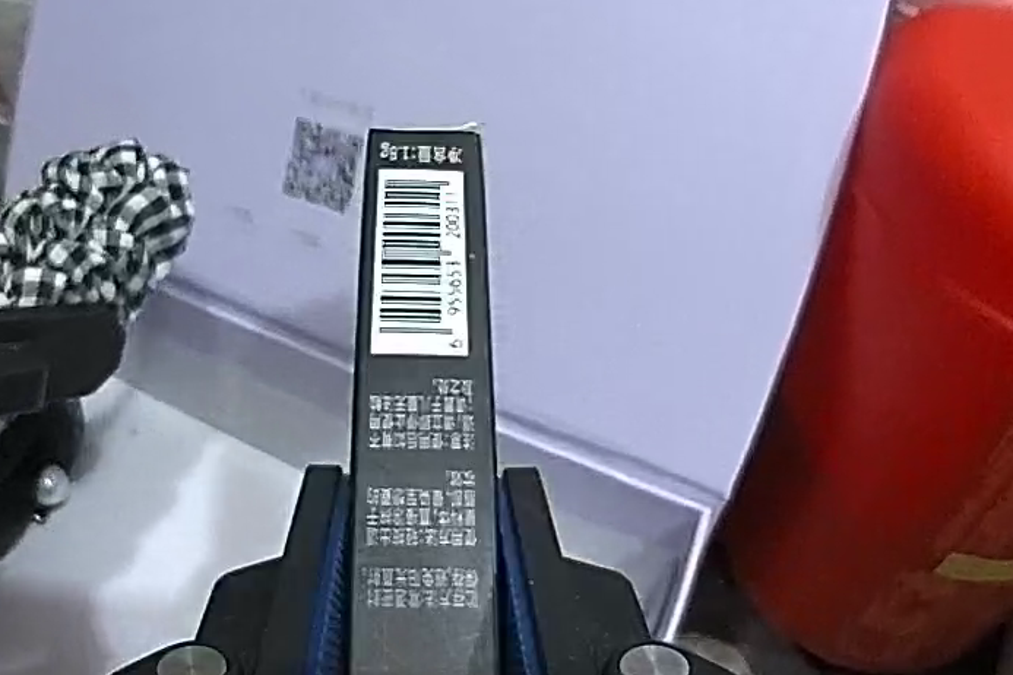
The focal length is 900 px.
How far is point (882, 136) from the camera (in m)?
0.154
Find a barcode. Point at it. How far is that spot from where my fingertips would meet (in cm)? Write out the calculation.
Where the fingertips would meet: at (431, 503), depth ~ 12.9 cm
Barcode: at (420, 211), depth ~ 13.2 cm
Forward = object depth - fingertip depth = 13.2 - 12.9 = 0.3 cm
Right of the fingertips ~ -0.2 cm
Down from the fingertips ~ -4.3 cm
Distance = sqrt(forward**2 + right**2 + down**2) = sqrt(0.3**2 + (-0.2)**2 + (-4.3)**2) = 4.3 cm
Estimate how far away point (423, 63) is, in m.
0.198
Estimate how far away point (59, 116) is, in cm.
24.7
